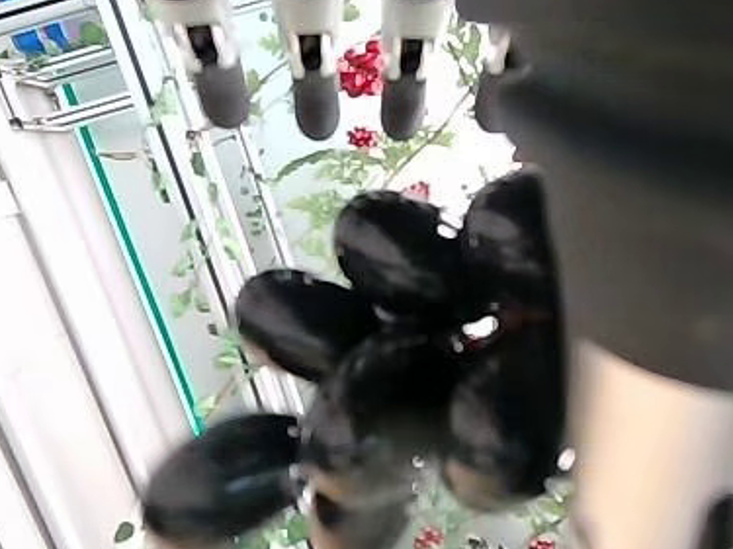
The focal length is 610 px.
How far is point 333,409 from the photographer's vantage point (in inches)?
3.88

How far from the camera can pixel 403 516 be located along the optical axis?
110mm

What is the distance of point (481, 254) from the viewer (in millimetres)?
95

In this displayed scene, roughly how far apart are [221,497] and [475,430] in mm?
49

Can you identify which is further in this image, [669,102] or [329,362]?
[329,362]

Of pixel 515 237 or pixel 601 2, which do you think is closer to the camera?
pixel 601 2

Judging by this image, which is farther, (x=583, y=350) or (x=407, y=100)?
(x=407, y=100)

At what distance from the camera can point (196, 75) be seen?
0.159 meters

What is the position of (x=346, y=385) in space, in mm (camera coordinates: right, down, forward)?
(-4, 18, 99)

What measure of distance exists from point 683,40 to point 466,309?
0.192 ft

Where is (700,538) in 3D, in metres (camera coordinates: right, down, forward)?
(0.040, 0.032, 0.070)

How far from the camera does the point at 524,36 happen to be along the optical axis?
0.061 metres

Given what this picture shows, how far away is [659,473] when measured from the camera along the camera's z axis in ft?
0.224

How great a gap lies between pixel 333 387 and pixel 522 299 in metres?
0.035

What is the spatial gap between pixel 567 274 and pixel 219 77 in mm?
121

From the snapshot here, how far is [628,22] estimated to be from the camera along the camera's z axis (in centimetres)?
5.2

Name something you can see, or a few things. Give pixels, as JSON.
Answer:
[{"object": "grapes", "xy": [405, 368]}]

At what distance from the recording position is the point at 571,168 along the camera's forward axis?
0.198ft
